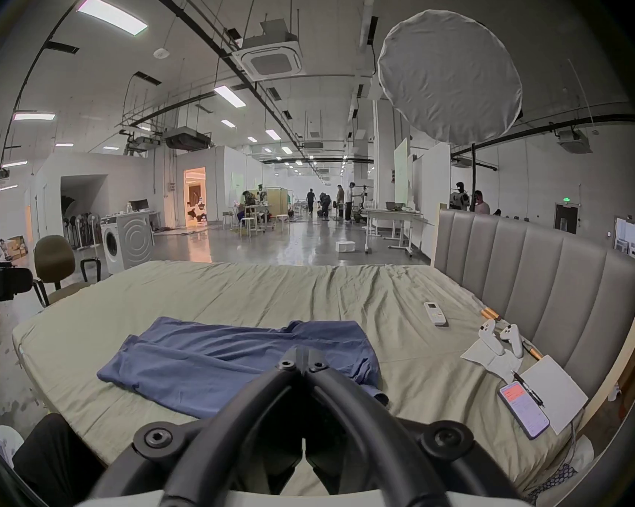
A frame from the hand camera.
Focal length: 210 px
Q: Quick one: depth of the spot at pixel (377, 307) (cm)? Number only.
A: 70.5
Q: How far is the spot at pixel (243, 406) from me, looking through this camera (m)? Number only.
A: 0.058
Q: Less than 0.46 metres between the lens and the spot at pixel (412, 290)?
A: no
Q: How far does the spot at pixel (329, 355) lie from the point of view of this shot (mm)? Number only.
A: 468
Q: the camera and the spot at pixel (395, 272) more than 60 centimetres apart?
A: yes
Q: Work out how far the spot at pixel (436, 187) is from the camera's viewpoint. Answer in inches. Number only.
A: 106.8
